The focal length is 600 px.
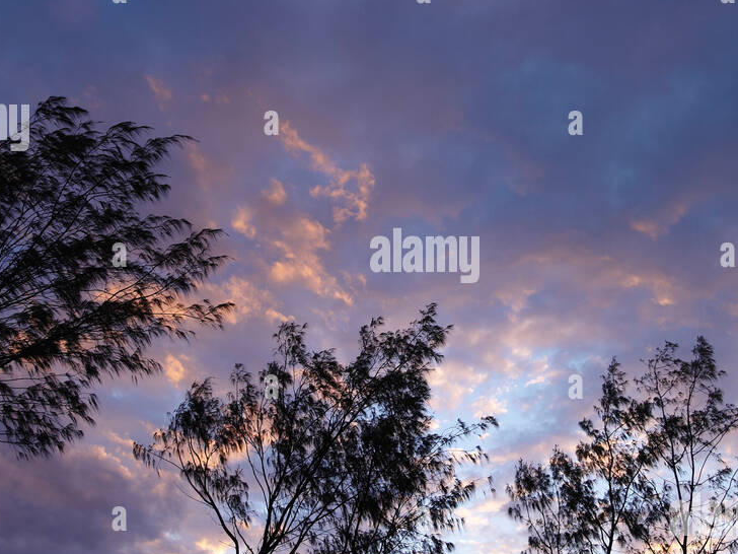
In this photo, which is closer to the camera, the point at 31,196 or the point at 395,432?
the point at 31,196

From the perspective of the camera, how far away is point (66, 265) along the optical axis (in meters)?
19.9

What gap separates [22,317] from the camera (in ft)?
64.1

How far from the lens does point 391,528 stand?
95.7 feet

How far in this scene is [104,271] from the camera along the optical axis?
20.4 m

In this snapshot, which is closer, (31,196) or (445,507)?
(31,196)

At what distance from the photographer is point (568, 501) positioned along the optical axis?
33377mm

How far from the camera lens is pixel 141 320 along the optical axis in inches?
814

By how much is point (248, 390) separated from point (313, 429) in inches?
148

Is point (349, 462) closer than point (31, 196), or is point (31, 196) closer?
point (31, 196)

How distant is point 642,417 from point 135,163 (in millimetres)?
28672

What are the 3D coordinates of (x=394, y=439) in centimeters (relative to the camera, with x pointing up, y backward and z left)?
(-804, -2891, -137)

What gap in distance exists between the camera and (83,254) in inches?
796

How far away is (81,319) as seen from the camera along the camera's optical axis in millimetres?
20023

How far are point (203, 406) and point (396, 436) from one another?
941cm

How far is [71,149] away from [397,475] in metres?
19.4

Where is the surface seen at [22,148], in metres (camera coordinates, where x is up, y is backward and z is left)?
(3.90, -19.89, 10.60)

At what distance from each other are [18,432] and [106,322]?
4.08 meters

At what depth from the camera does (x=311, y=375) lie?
97.4 feet

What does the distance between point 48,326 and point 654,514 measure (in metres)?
30.5

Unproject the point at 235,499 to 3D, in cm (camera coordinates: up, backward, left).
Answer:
(-1049, -2822, 610)
